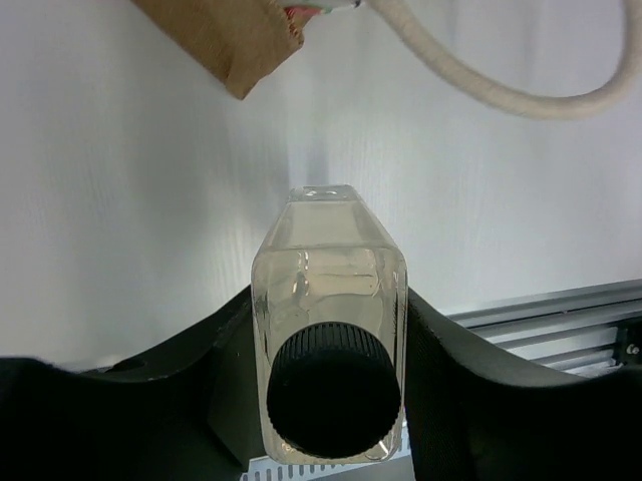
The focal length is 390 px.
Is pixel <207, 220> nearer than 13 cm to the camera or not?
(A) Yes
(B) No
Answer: B
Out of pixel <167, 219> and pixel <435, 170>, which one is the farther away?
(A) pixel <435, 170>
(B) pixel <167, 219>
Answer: A
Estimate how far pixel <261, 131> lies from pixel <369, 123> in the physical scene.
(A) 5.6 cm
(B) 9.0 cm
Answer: B
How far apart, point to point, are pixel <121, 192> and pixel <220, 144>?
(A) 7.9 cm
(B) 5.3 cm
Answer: A
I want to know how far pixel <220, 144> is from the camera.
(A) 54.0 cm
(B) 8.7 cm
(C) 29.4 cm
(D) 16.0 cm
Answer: C
